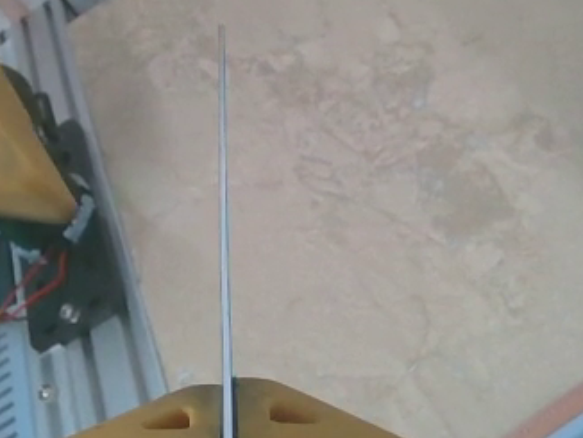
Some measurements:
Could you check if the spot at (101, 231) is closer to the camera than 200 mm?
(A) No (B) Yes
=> (A) No
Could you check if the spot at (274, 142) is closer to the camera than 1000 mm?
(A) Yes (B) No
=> (A) Yes
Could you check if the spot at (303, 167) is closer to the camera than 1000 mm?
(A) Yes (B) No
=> (A) Yes
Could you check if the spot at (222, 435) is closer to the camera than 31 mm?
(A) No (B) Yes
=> (A) No
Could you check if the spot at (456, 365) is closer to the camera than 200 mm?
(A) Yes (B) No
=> (B) No
